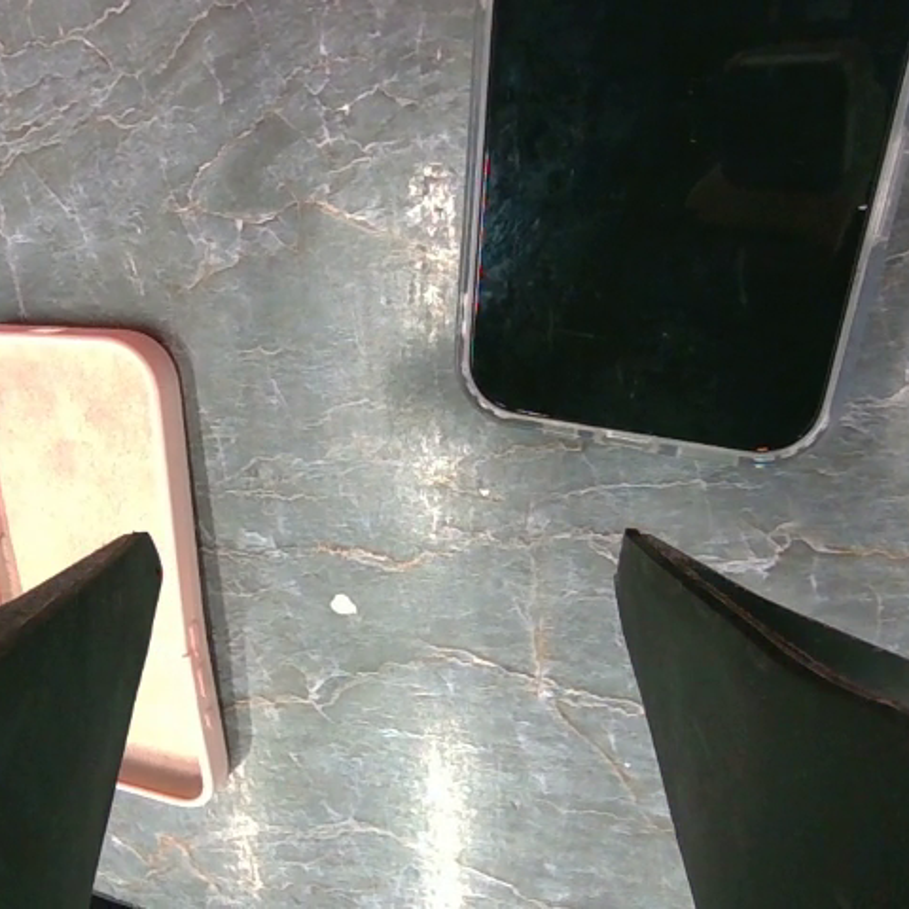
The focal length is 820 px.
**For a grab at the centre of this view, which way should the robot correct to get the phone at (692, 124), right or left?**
right

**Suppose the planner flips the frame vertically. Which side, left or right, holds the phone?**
right

